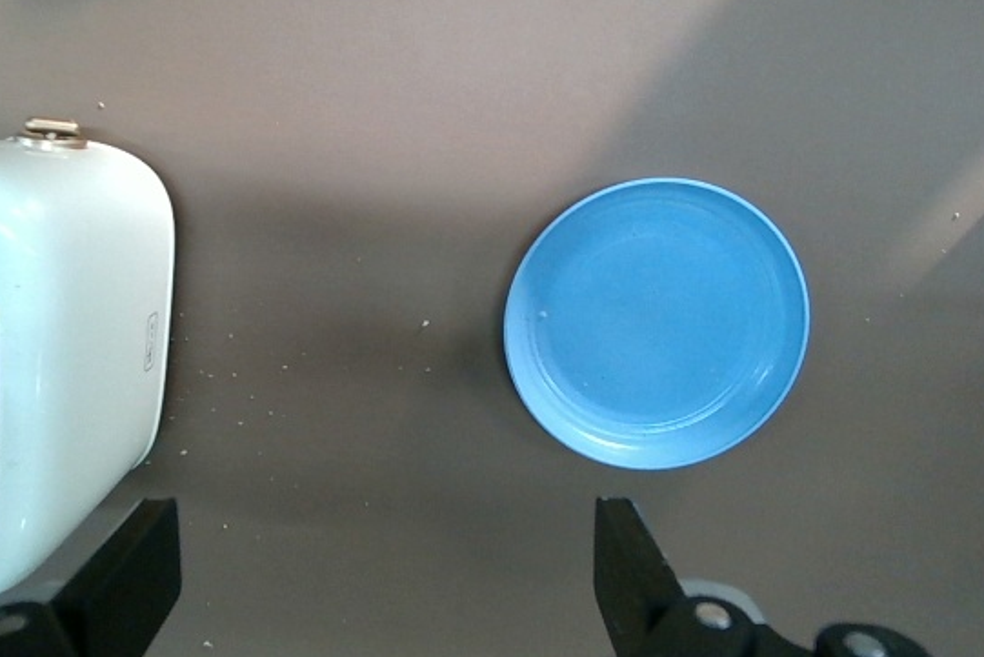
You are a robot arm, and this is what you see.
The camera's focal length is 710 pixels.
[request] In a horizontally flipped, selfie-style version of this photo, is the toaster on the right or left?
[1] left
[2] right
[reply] [2]
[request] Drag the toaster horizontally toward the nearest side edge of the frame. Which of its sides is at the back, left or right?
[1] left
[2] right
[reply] [2]
